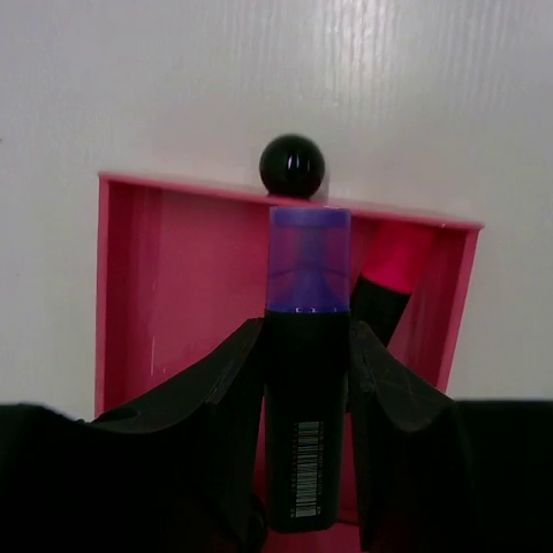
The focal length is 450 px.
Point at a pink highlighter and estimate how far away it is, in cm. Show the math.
Position in the image: (393, 267)
Edges: (363, 267), (414, 288)
Apparent size = sqrt((414 - 363)**2 + (288 - 267)**2) = 55 px
Actual size ~ 2.7 cm
Depth = focal length * actual size / apparent size = 450 * 2.7 / 55 = 22.1 cm
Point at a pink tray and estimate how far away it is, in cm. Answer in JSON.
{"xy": [180, 242], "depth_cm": 24.1}
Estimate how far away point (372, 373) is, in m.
0.10
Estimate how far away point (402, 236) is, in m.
0.21
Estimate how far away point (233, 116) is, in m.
0.23
